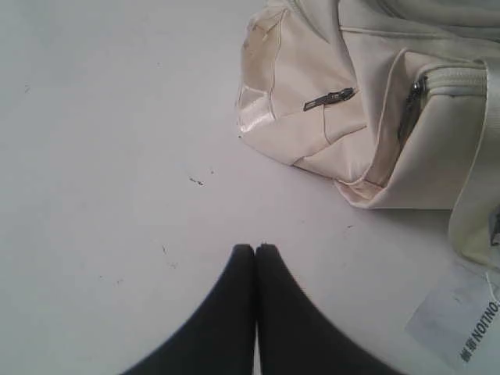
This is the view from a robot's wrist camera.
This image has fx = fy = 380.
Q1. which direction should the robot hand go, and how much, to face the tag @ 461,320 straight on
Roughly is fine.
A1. 0.12 m right / 0.09 m down

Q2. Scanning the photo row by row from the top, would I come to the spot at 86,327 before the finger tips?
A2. No

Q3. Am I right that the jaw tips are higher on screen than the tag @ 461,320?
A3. Yes

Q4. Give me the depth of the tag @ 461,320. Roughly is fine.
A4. Approx. 0.23 m

